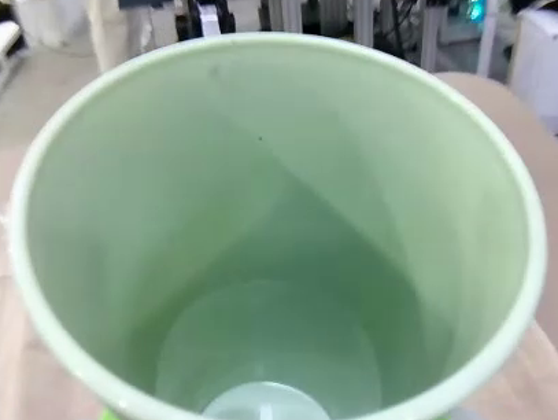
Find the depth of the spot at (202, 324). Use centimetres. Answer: It's about 15.7 cm away.
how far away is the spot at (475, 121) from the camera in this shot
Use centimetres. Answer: Estimated at 9.4 cm.
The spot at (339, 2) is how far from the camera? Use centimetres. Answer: Its depth is about 219.1 cm.
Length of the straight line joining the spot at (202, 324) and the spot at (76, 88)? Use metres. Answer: About 2.793 m apart.
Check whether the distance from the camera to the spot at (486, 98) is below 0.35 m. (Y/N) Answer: N
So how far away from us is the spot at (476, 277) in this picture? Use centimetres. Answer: It's roughly 9.7 cm from the lens.
